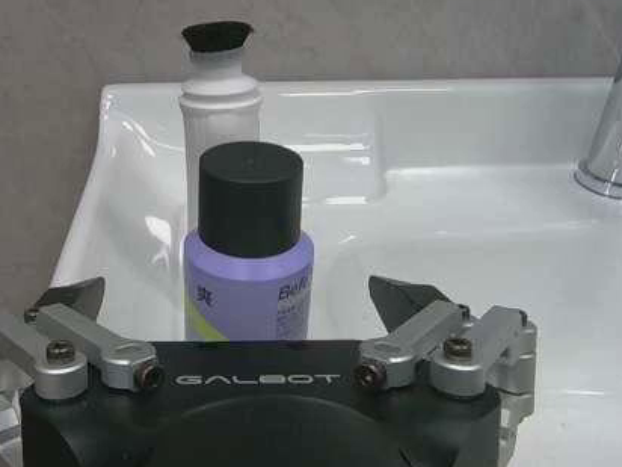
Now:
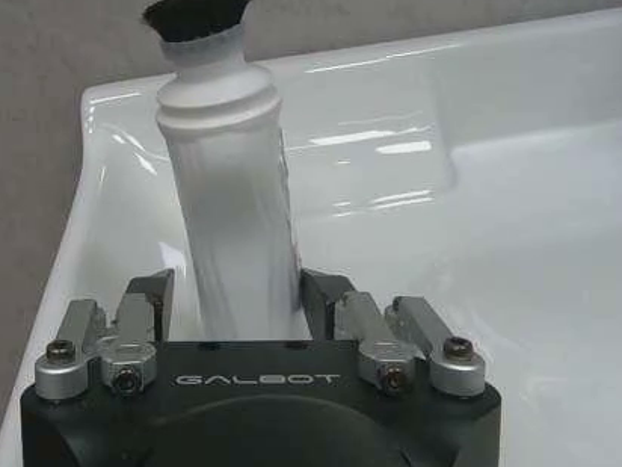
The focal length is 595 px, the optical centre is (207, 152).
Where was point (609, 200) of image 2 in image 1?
[495, 219]
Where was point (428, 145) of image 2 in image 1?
[368, 161]
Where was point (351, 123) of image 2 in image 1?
[310, 139]
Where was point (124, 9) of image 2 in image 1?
[146, 27]
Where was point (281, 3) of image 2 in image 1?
[267, 40]
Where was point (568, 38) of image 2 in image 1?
[483, 96]
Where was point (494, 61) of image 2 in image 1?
[425, 105]
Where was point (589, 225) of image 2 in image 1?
[476, 234]
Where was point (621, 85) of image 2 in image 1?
[520, 137]
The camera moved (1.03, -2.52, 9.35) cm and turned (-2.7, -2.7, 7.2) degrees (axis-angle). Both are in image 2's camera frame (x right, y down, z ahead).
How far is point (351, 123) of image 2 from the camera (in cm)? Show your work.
Match in image 1: (310, 139)
Lens distortion: small
Corrected for the turn = (310, 139) rotated by (2.7, 2.7, -7.2) degrees = (335, 96)
Shift in y = 96 - 123 = -27 px
Pixels from centre = 96 - 152 = -56 px
Depth = (focal length * move down - pixels from centre * move ahead) / shift = (595 * (-2.52) - (-56) * 9.35) / (-27) = (-1499.4 - (-523.6)) / (-27) = -975.8 / (-27) = 36.1 cm
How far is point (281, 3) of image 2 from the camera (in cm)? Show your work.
Match in image 1: (267, 40)
Lens distortion: small
Corrected for the turn = (267, 40) rotated by (2.7, 2.7, -7.2) degrees = (280, 2)
Shift in x = 280 - 281 = -1 px, too small to triangulate
Depth by eye ≈ 36.1 cm
